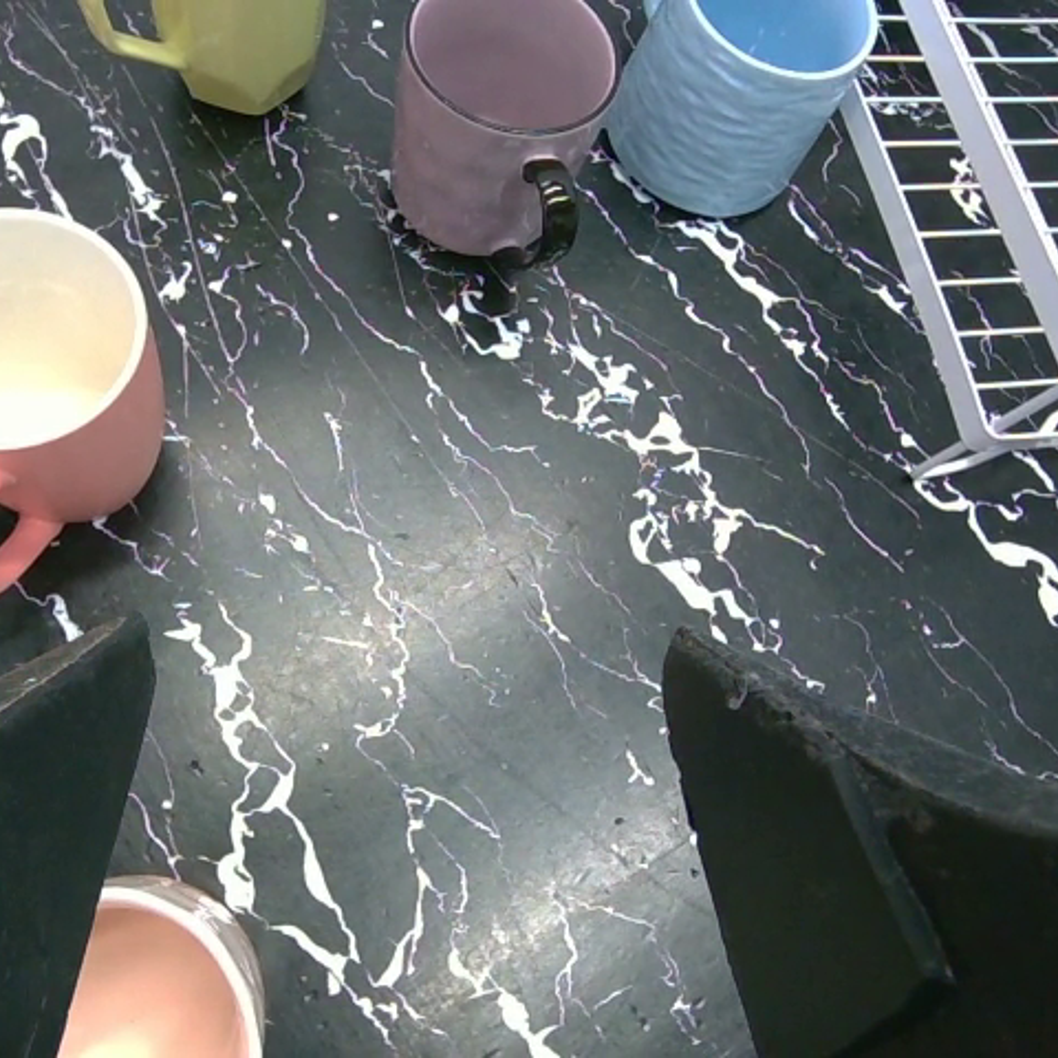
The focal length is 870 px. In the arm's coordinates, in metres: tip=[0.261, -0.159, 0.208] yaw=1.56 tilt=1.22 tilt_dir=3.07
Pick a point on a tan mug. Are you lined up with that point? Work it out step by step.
Tan mug: pixel (241, 54)
Going straight down, the gripper lands at: (327, 756)
Offset right in the picture ≈ -0.052 m
Offset up in the picture ≈ 0.290 m
Picture right, in the arm's axes = (cos(yaw), sin(yaw)) = (cos(1.56), sin(1.56)) = (0.011, 1.000)
Picture up, in the arm's axes = (-sin(yaw), cos(yaw)) = (-1.000, 0.011)
Move = offset right · picture right + offset up · picture up = -0.052 · (0.011, 1.000) + 0.290 · (-1.000, 0.011) = (-0.291, -0.049) m
Target = tip + move = (0.261, -0.159) + (-0.291, -0.049) = (-0.030, -0.208) m
Distance to move = √((-0.291)² + (-0.049)²) = 0.295 m
Lined up (within 0.02 m)? 0.295 ≥ 0.02, so no
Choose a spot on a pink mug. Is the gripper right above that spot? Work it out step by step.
Pink mug: pixel (5, 342)
Going straight down, the gripper lands at: (327, 756)
Offset right in the picture ≈ -0.121 m
Offset up in the picture ≈ 0.133 m
Picture right, in the arm's axes = (cos(yaw), sin(yaw)) = (cos(1.56), sin(1.56)) = (0.011, 1.000)
Picture up, in the arm's axes = (-sin(yaw), cos(yaw)) = (-1.000, 0.011)
Move = offset right · picture right + offset up · picture up = -0.121 · (0.011, 1.000) + 0.133 · (-1.000, 0.011) = (-0.134, -0.120) m
Target = tip + move = (0.261, -0.159) + (-0.134, -0.120) = (0.127, -0.279) m
Distance to move = √((-0.134)² + (-0.120)²) = 0.180 m
Lined up (within 0.02 m)? 0.180 ≥ 0.02, so no
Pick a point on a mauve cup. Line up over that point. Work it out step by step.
Mauve cup: pixel (505, 89)
Going straight down, the gripper lands at: (327, 756)
Offset right in the picture ≈ 0.066 m
Offset up in the picture ≈ 0.289 m
Picture right, in the arm's axes = (cos(yaw), sin(yaw)) = (cos(1.56), sin(1.56)) = (0.011, 1.000)
Picture up, in the arm's axes = (-sin(yaw), cos(yaw)) = (-1.000, 0.011)
Move = offset right · picture right + offset up · picture up = 0.066 · (0.011, 1.000) + 0.289 · (-1.000, 0.011) = (-0.288, 0.069) m
Target = tip + move = (0.261, -0.159) + (-0.288, 0.069) = (-0.027, -0.090) m
Distance to move = √((-0.288)² + 0.069²) = 0.296 m
Lined up to begin with (within 0.02 m)? 0.296 ≥ 0.02, so no
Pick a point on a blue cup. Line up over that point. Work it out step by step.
Blue cup: pixel (730, 82)
Going straight down, the gripper lands at: (327, 756)
Offset right in the picture ≈ 0.157 m
Offset up in the picture ≈ 0.276 m
Picture right, in the arm's axes = (cos(yaw), sin(yaw)) = (cos(1.56), sin(1.56)) = (0.011, 1.000)
Picture up, in the arm's axes = (-sin(yaw), cos(yaw)) = (-1.000, 0.011)
Move = offset right · picture right + offset up · picture up = 0.157 · (0.011, 1.000) + 0.276 · (-1.000, 0.011) = (-0.274, 0.160) m
Target = tip + move = (0.261, -0.159) + (-0.274, 0.160) = (-0.013, 0.001) m
Distance to move = √((-0.274)² + 0.160²) = 0.317 m
Lined up to begin with (within 0.02 m)? 0.317 ≥ 0.02, so no
